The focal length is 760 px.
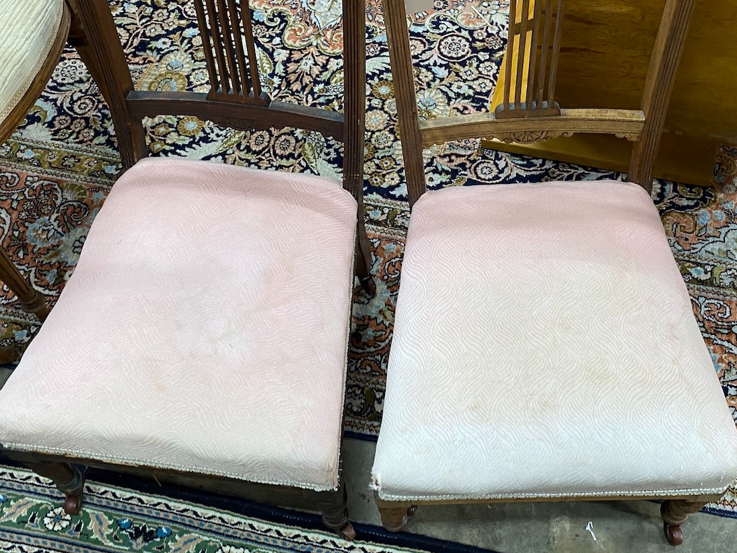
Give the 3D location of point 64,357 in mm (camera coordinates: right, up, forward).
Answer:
(-422, -111, 1113)

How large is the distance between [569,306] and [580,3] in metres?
0.63

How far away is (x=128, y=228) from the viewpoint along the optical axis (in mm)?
1215

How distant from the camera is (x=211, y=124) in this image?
1.89 m

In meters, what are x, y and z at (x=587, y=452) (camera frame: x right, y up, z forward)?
(0.29, -0.23, 1.00)

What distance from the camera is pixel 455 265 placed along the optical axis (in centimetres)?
115

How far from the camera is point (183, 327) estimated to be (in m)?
1.12

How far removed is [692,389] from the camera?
3.34ft

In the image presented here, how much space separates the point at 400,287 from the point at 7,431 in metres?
0.58

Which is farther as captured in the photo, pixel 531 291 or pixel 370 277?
pixel 370 277

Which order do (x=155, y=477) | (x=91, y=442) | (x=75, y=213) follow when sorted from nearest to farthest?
1. (x=91, y=442)
2. (x=155, y=477)
3. (x=75, y=213)

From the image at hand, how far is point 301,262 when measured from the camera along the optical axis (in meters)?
1.17

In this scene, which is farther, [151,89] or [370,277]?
[151,89]

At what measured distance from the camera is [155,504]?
143cm

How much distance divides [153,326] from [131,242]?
16 cm

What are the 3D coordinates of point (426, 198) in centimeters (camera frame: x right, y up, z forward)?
(10, 13, 124)

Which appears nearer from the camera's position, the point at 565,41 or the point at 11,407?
the point at 11,407

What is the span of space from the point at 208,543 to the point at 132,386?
1.43ft

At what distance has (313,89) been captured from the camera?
1937mm

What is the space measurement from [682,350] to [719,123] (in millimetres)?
693

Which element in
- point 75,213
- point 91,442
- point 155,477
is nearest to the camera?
point 91,442

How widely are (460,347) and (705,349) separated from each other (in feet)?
1.16

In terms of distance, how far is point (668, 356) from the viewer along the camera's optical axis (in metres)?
1.04
